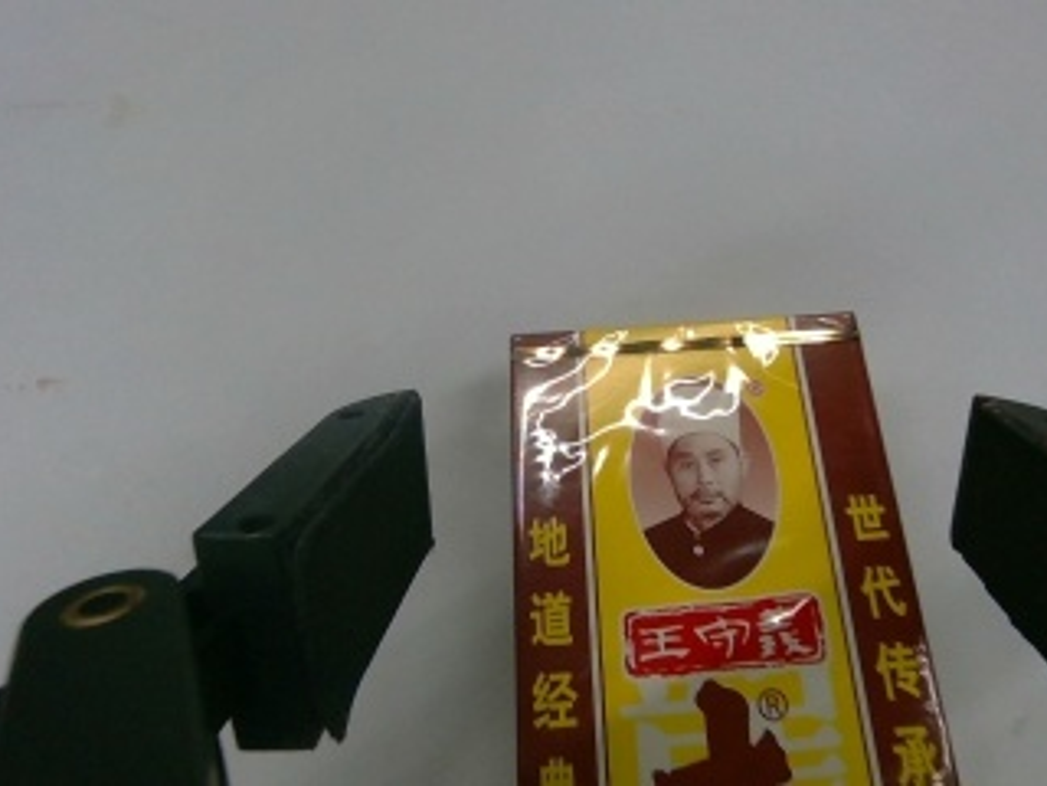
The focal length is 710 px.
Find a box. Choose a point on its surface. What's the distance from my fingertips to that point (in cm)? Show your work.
Where the fingertips would meet: at (685, 440), depth ≈ 11.4 cm
Box: at (724, 663), depth ≈ 9.7 cm
Ahead = object depth − fingertip depth = 9.7 − 11.4 = -1.7 cm
Right of the fingertips ≈ 0.4 cm
Down from the fingertips ≈ 2.9 cm
Straight-line distance = √(ahead² + right² + down²) = √((-1.7)² + 0.4² + 2.9²) = 3.4 cm
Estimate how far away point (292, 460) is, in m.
0.077
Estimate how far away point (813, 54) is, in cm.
17.3
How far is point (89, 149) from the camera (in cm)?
16.1
